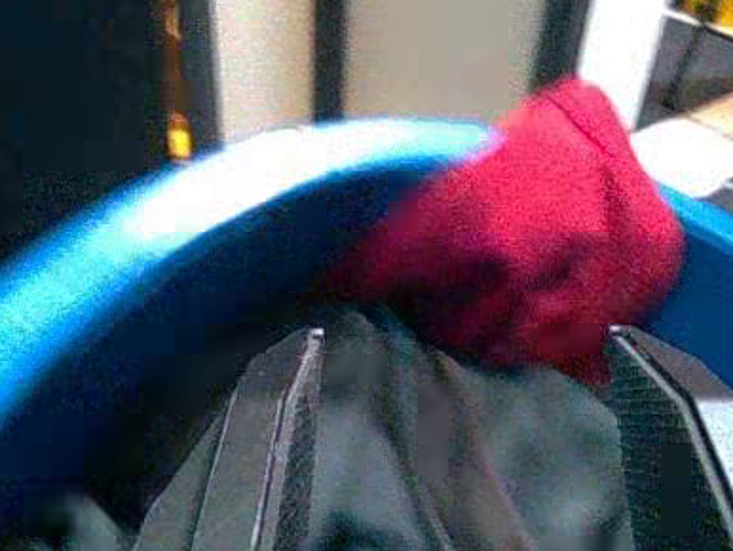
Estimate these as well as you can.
- Depth-wise, the spot at pixel (331,40) or the spot at pixel (616,339): which comes first?
- the spot at pixel (616,339)
- How far into the scene is the spot at pixel (544,4), counting from the camera?
- 959 mm
- What is the depth value of the spot at pixel (705,458)?
- 78 mm
- Work out which of the spot at pixel (264,29) and the spot at pixel (724,523) is closer to the camera.
- the spot at pixel (724,523)
- Depth of the spot at pixel (234,424) from the viewer?
- 86 mm
